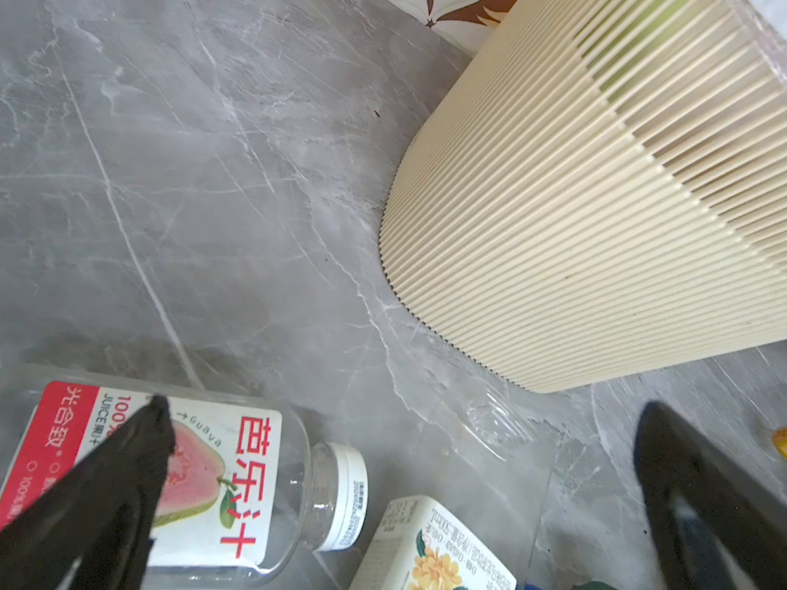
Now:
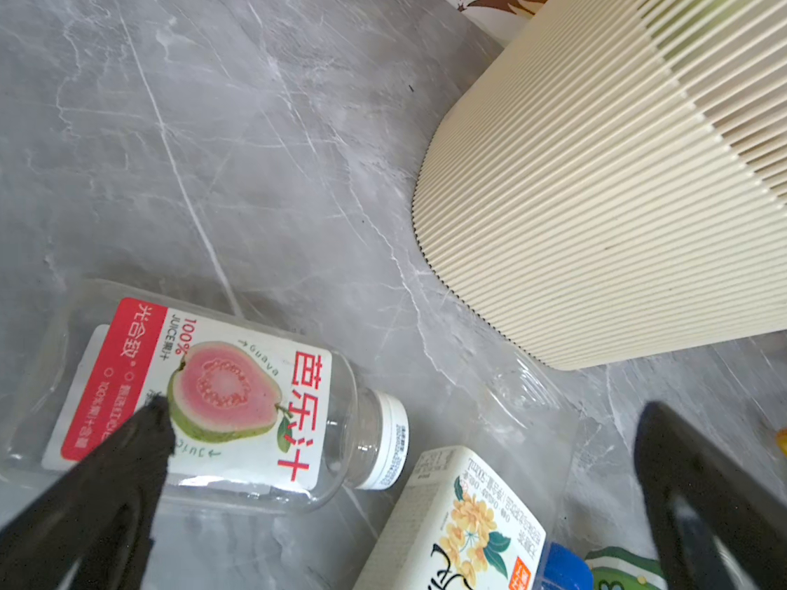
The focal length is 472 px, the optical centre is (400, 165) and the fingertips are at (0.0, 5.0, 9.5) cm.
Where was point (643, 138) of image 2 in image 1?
[588, 169]
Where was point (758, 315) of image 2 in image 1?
[726, 335]
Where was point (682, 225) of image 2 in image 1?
[637, 253]
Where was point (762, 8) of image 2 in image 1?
[690, 36]
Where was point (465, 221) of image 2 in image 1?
[429, 253]
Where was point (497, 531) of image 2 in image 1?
[462, 585]
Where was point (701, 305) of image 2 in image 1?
[668, 327]
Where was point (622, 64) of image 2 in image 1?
[562, 95]
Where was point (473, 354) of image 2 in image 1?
[446, 387]
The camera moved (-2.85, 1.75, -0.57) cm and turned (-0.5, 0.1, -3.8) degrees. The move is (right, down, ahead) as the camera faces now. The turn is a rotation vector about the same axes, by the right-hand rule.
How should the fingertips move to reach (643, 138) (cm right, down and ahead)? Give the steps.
In image 1: (588, 169)
Lens distortion: small
Without the rotation = (588, 169) rotated by (0.5, -0.1, 3.8) degrees = (586, 177)
Parallax in x = 586 - 643 = -57 px
Pixels from centre = 586 - 400 = 186 px
Depth = (focal length × move right - pixels from centre × move ahead) / parallax = (472 × (-2.85) - 186 × (-0.57)) / (-57) = (-1345.2 - (-106.02)) / (-57) = -1239.18 / (-57) = 21.7 cm
Right of the camera = (x - centre x) × depth / focal length = (643 - 400) × 21.7 / 472 = 11.2 cm
Down from the camera = (y - centre y) × depth / focal length = (138 - 165) × 21.7 / 472 = -1.2 cm
From the fingertips = (right, down, depth) - fingertips = (11.2, -1.2, 21.7) - (0.0, 5.0, 9.5) = (11.2, -6.2, 12.2) cm
Between the fingers? no
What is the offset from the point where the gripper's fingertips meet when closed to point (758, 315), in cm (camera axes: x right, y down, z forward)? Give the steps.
In image 1: (726, 335)
Lens distortion: small
Without the rotation = (726, 335) rotated by (0.5, -0.1, 3.8) degrees = (712, 351)
Parallax in x = 712 - 758 = -46 px
Pixels from centre = 712 - 400 = 312 px
Depth = (focal length × move right - pixels from centre × move ahead) / parallax = (472 × (-2.85) - 312 × (-0.57)) / (-46) = (-1345.2 - (-177.84)) / (-46) = -1167.36 / (-46) = 25.4 cm
Right of the camera ≈ 19.4 cm
Down from the camera ≈ 7.6 cm
From the fingertips = (right, down, depth) - fingertips = (19.4, 7.6, 25.4) - (0.0, 5.0, 9.5) = (19.4, 2.6, 15.9) cm
Between the fingers? no
